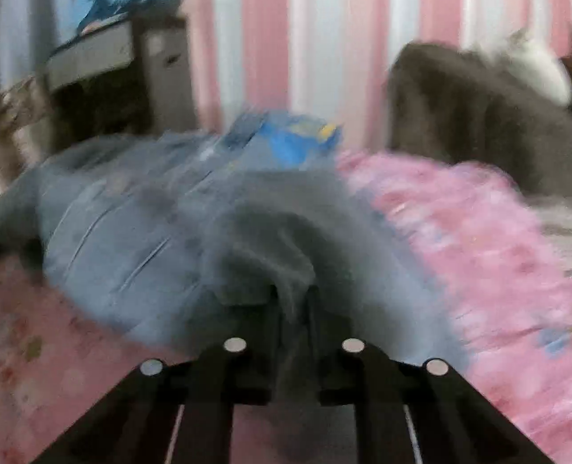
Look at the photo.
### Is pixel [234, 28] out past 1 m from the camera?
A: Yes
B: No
B

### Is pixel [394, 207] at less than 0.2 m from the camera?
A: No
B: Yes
A

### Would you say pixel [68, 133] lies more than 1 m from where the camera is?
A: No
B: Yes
A

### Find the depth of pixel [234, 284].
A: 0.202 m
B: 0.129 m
B

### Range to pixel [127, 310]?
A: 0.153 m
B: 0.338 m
A

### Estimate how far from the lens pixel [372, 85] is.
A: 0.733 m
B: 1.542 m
A

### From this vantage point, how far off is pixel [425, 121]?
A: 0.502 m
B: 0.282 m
A

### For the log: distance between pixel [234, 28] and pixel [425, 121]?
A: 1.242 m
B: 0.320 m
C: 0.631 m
C

